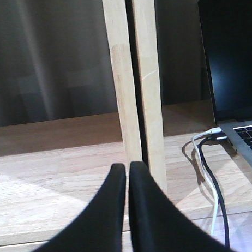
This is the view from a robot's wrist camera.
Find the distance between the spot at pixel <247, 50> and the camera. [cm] Around 46.4 centimeters.
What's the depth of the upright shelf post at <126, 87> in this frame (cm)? 24.8 centimeters, roughly.
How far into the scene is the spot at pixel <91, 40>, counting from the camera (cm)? It's roughly 60.9 centimeters from the lens.
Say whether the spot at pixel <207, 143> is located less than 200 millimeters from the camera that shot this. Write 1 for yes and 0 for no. 0
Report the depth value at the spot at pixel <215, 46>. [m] It's 0.464 meters away.
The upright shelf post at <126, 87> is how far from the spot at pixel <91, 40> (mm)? Best guess: 402 millimeters.
